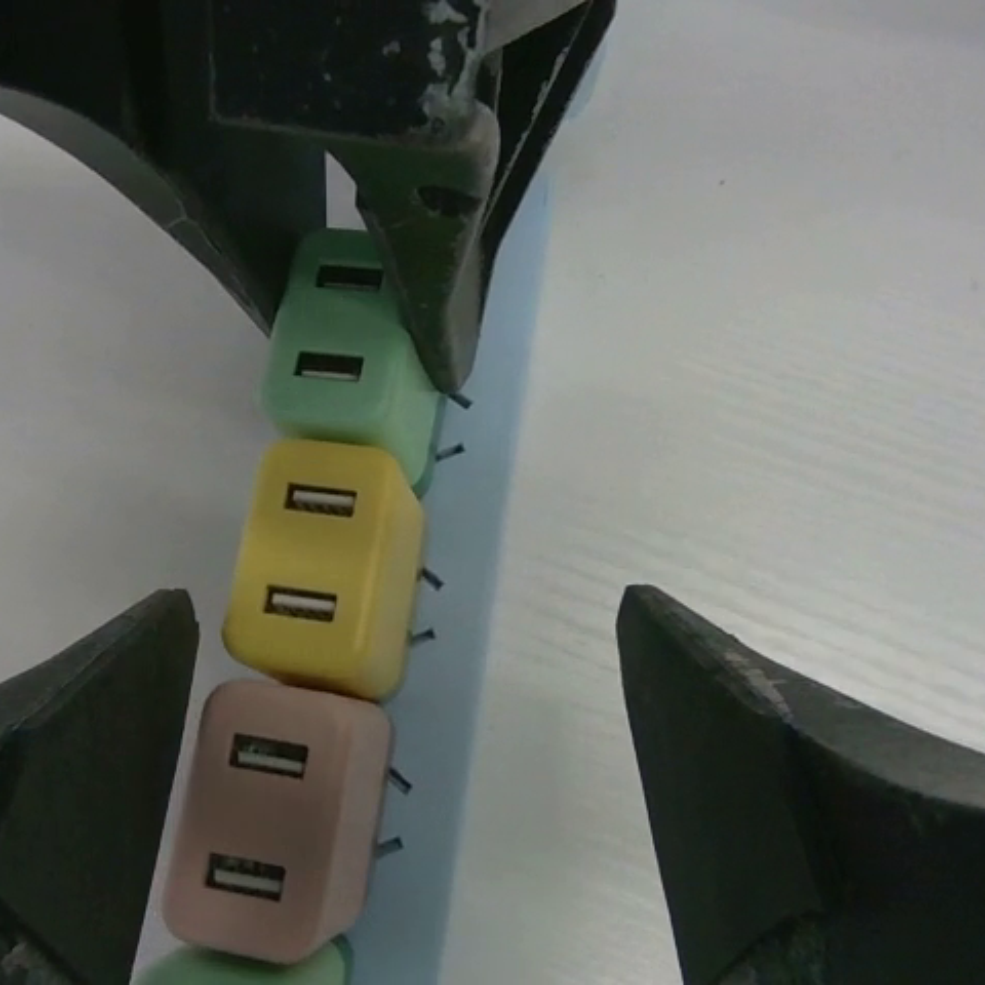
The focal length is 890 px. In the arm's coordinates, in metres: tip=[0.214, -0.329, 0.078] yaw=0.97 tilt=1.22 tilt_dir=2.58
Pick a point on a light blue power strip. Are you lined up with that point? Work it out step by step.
Light blue power strip: pixel (460, 596)
Where the gripper would land if lowered straight down: (408, 608)
Error right in the picture: about 0.005 m
Error up in the picture: about 0.016 m
Picture right, in the arm's axes = (cos(yaw), sin(yaw)) = (cos(0.97), sin(0.97)) = (0.565, 0.825)
Picture up, in the arm's axes = (-sin(yaw), cos(yaw)) = (-0.825, 0.565)
Move = error right * picture right + error up * picture up = 0.005 * (0.565, 0.825) + 0.016 * (-0.825, 0.565) = (-0.010, 0.013) m
Goal = tip + move = (0.214, -0.329) + (-0.010, 0.013) = (0.204, -0.316) m
Distance to move = sqrt((-0.010)^2 + 0.013^2) = 0.016 m
Lined up (within 0.02 m)? 0.016 < 0.02, so yes
